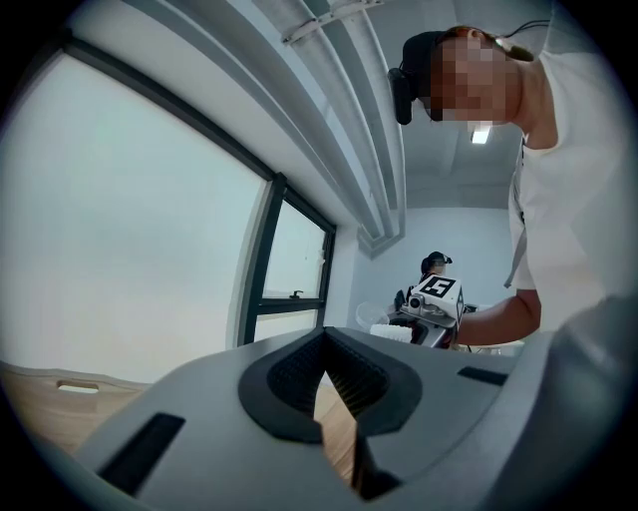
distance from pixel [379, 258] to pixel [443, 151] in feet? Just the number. 6.8
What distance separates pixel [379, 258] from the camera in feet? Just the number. 7.8
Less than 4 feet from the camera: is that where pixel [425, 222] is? No.
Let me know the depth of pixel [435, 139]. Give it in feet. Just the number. 5.2
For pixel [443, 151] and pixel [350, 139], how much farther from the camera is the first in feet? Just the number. 2.9
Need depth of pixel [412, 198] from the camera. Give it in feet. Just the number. 7.7
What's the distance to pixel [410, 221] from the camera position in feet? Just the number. 7.5
